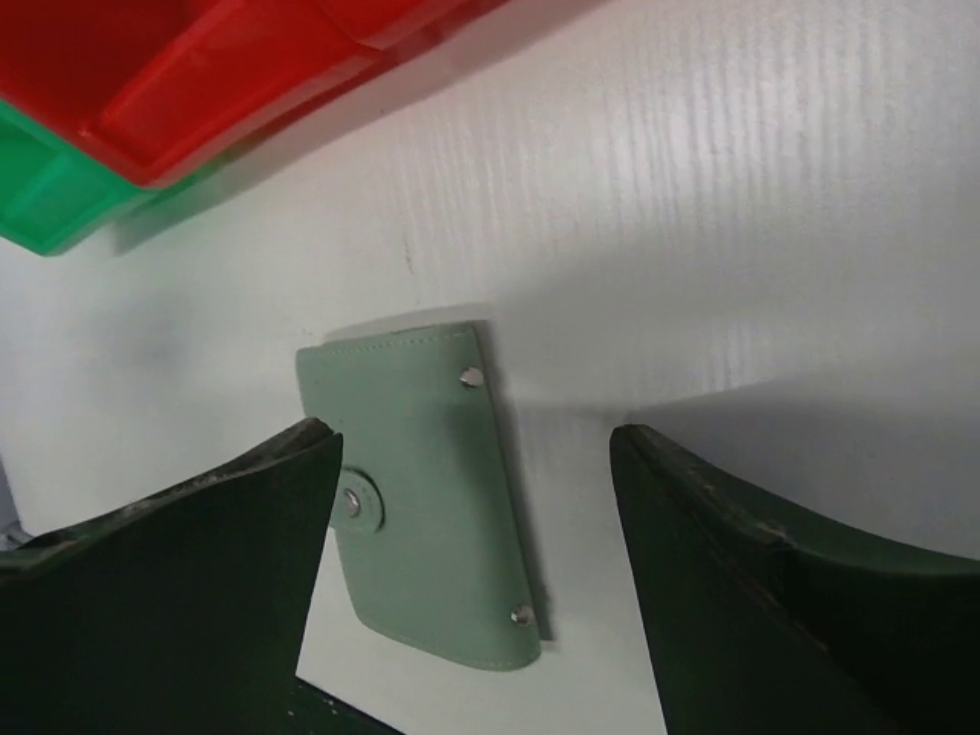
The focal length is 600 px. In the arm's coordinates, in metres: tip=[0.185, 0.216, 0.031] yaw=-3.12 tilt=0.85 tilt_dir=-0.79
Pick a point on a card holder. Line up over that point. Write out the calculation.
Card holder: pixel (423, 513)
Spot straight below the gripper: (532, 415)
Gap right in the image ≈ -0.027 m
Gap up in the image ≈ -0.033 m
Image right, in the arm's axes = (cos(yaw), sin(yaw)) = (cos(-3.12), sin(-3.12)) = (-1.000, -0.022)
Image up, in the arm's axes = (-sin(yaw), cos(yaw)) = (0.022, -1.000)
Move = gap right × image right + gap up × image up = -0.027 × (-1.000, -0.022) + (-0.033) × (0.022, -1.000) = (0.026, 0.034) m
Target = tip + move = (0.185, 0.216) + (0.026, 0.034) = (0.211, 0.250) m
Length of the move = √(0.026² + 0.034²) = 0.043 m
Lined up before moving (within 0.02 m)? 0.043 ≥ 0.02, so no
